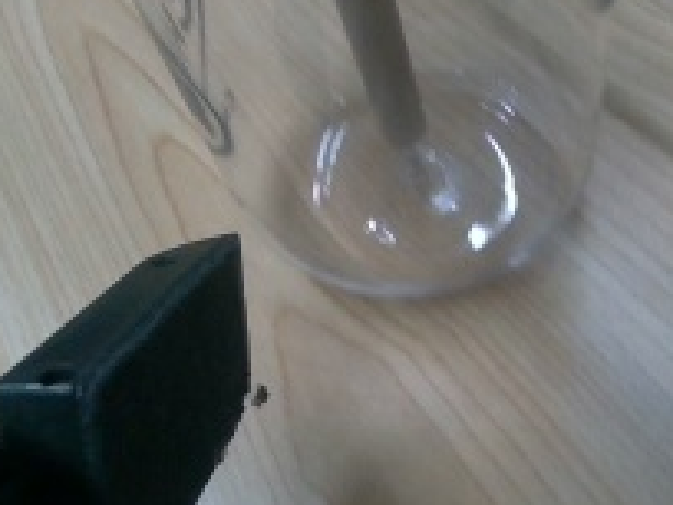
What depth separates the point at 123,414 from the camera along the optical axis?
6.9 cm

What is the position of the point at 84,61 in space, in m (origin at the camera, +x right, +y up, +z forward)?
(-0.064, 0.050, 0.200)

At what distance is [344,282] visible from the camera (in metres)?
0.138

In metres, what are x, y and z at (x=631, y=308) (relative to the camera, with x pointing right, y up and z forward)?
(0.055, -0.011, 0.127)

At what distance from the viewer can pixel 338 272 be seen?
140 mm

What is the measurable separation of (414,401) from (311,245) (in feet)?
0.128

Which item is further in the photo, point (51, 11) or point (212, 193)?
point (51, 11)

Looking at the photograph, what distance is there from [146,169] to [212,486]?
77 millimetres

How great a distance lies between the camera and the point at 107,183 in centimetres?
17.2

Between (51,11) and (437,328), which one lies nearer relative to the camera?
(437,328)

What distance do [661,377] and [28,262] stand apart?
130 mm

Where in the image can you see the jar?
(427, 97)

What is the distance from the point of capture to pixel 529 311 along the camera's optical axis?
13.1 cm

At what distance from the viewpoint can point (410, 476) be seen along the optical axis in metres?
0.119

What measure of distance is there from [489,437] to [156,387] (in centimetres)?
6.5

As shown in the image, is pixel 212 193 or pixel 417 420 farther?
pixel 212 193

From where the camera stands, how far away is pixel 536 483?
114mm

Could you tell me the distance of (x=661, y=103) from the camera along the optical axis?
6.01 inches
